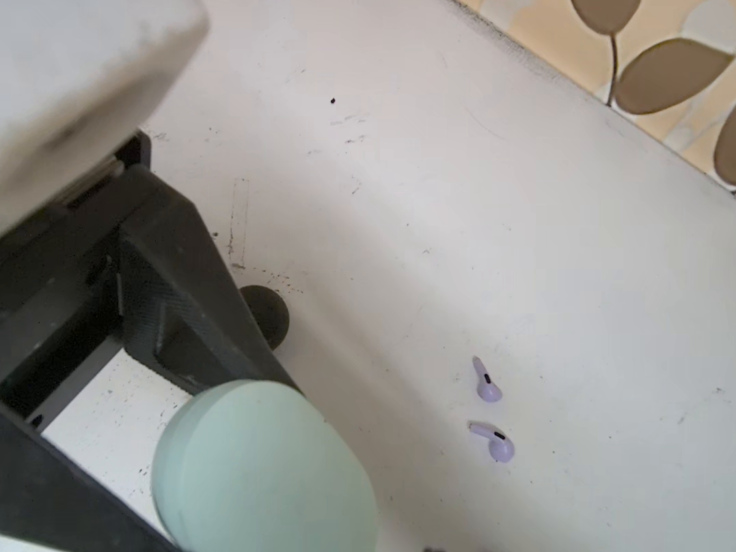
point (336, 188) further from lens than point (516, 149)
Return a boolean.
false
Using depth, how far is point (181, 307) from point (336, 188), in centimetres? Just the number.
32
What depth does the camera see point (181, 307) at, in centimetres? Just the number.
11
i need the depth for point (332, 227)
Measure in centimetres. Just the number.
39
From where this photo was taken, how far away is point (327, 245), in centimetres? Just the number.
38
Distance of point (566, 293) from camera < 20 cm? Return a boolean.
false
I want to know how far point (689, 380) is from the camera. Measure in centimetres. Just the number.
41
